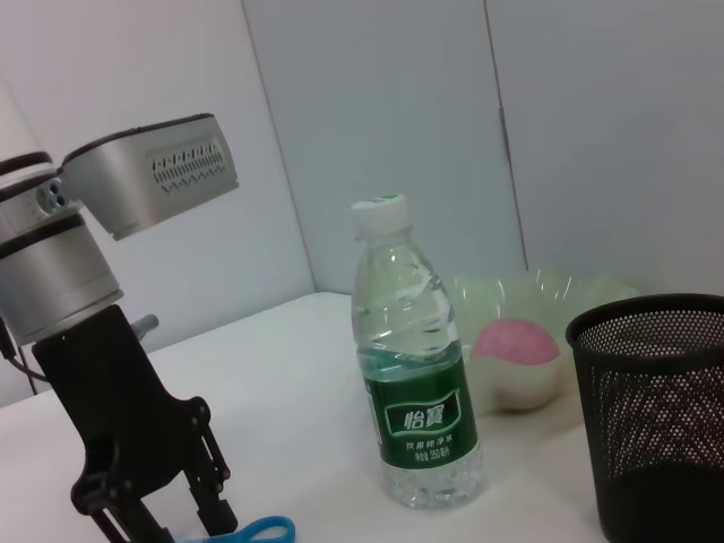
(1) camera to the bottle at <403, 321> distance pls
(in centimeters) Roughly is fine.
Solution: 37 cm
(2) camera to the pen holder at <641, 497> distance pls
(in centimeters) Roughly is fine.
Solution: 31 cm
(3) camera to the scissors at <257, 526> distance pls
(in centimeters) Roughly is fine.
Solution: 40 cm
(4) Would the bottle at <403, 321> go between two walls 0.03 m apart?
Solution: no
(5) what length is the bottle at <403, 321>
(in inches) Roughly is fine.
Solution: 7 in
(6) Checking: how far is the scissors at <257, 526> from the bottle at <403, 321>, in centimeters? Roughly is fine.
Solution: 15 cm
